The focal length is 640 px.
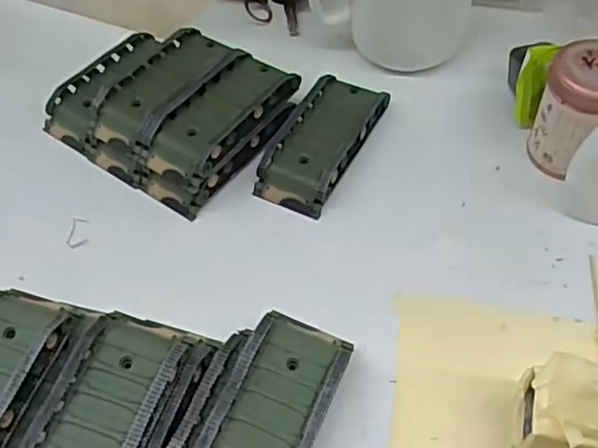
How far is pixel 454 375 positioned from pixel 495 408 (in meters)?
0.024

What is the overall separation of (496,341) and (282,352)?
0.344ft

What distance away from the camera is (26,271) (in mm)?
621

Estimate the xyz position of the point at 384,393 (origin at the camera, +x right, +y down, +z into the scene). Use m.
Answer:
(0.040, 0.079, 0.295)

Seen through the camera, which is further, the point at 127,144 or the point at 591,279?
the point at 127,144

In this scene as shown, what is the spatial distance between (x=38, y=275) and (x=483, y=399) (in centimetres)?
48.5

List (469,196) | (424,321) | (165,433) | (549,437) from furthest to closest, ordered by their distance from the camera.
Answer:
(469,196) → (424,321) → (165,433) → (549,437)

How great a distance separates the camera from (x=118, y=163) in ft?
1.253

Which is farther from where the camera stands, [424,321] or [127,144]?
[127,144]

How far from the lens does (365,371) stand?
0.994 ft

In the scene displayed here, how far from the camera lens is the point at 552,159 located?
0.351 m

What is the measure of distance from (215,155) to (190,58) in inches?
3.42

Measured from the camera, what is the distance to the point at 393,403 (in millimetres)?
293

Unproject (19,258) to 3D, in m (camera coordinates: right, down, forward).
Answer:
(-0.263, 0.032, 0.611)

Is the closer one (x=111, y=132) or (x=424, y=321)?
(x=424, y=321)

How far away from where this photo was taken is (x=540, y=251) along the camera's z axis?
333mm

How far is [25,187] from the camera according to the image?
23.42 inches

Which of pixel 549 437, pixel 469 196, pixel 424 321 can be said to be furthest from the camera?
pixel 469 196

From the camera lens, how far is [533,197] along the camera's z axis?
352mm

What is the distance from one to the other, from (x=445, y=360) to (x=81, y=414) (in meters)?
0.166

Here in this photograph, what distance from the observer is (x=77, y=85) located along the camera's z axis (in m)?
0.415

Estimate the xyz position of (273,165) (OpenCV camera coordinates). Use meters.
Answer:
(-0.015, -0.033, 0.365)

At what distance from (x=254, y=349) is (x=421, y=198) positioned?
0.139 m
